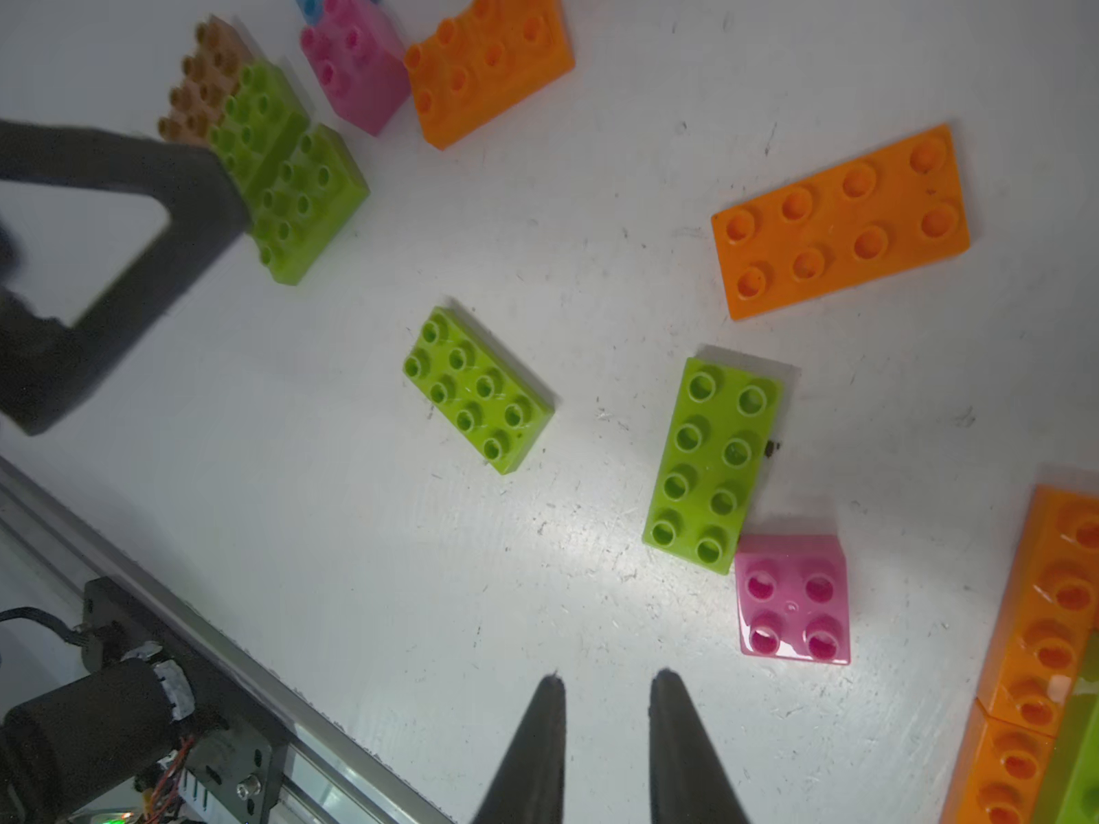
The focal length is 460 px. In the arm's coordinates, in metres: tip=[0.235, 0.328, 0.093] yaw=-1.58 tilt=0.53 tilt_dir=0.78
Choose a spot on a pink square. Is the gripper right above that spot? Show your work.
Pink square: pixel (792, 600)
Going straight down, the gripper lands at: (655, 553)
Offset right in the image ≈ 0.043 m
Offset up in the image ≈ -0.004 m
Image right, in the arm's axes = (cos(yaw), sin(yaw)) = (cos(-1.58), sin(-1.58)) = (-0.009, -1.000)
Image up, in the arm's axes = (-sin(yaw), cos(yaw)) = (1.000, -0.009)
Move = offset right · image right + offset up · image up = 0.043 · (-0.009, -1.000) + (-0.004) · (1.000, -0.009) = (-0.004, -0.043) m
Target = tip + move = (0.235, 0.328) + (-0.004, -0.043) = (0.231, 0.285) m
Distance to move = √((-0.004)² + (-0.043)²) = 0.043 m
Lined up (within 0.02 m)? 0.043 ≥ 0.02, so no
